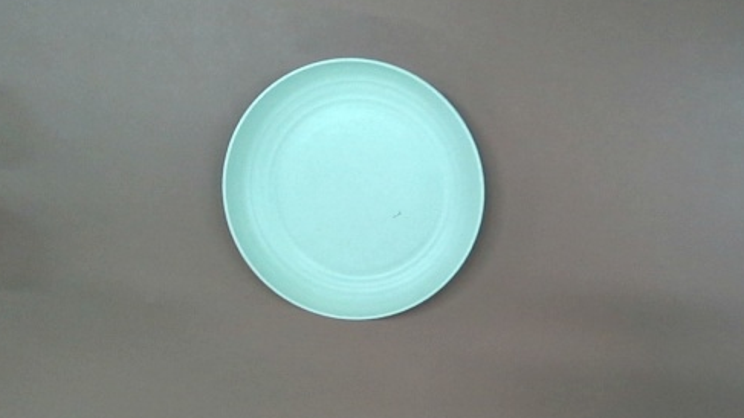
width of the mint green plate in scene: 22.5 centimeters
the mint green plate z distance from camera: 53.0 centimeters
